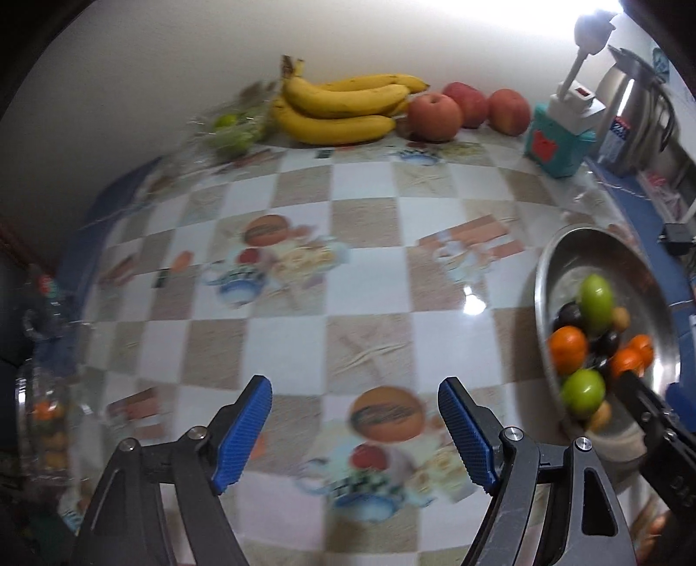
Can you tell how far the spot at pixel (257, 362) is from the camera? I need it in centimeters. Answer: 19.8
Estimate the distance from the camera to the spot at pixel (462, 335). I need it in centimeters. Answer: 19.0
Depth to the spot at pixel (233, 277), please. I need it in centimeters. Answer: 23.3
